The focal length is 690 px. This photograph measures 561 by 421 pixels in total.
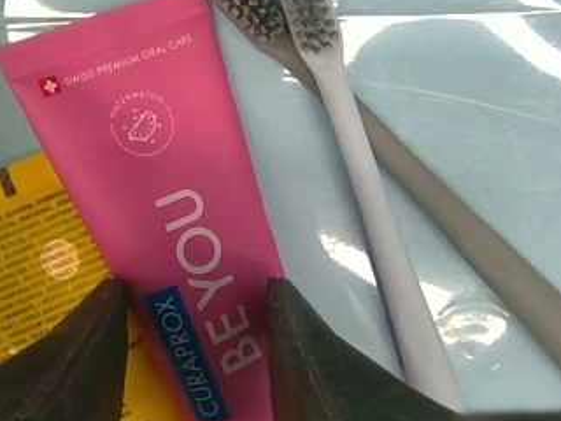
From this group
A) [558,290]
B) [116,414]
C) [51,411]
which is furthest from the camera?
[558,290]

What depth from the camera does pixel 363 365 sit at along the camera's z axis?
96mm

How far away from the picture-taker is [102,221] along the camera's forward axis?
5.55 inches

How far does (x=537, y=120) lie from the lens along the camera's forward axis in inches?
6.31

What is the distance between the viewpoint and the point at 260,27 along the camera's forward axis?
0.142m

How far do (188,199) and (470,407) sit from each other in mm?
94

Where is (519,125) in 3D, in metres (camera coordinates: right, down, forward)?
(0.054, -0.019, 0.160)

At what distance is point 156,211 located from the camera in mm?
140

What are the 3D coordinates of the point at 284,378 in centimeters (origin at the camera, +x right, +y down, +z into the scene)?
(0.1, 2.5, 10.4)

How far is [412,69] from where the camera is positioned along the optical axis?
15.5 cm

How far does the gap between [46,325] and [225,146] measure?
0.058 metres

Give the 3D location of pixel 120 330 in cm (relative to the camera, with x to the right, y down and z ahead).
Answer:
(-2.9, 2.2, 12.4)

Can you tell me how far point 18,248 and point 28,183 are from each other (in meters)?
0.015

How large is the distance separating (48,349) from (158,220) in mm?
45

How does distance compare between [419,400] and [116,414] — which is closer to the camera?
[419,400]

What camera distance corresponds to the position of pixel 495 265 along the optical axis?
6.46 inches

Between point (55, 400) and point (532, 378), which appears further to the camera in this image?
point (532, 378)

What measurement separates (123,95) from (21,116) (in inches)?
1.33

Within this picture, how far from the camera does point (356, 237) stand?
6.52 inches

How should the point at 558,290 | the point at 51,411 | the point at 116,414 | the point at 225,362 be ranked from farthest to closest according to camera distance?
the point at 558,290, the point at 225,362, the point at 116,414, the point at 51,411

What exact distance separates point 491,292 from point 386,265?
0.027 meters

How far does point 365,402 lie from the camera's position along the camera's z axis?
0.082 metres

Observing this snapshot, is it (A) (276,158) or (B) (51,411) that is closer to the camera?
(B) (51,411)
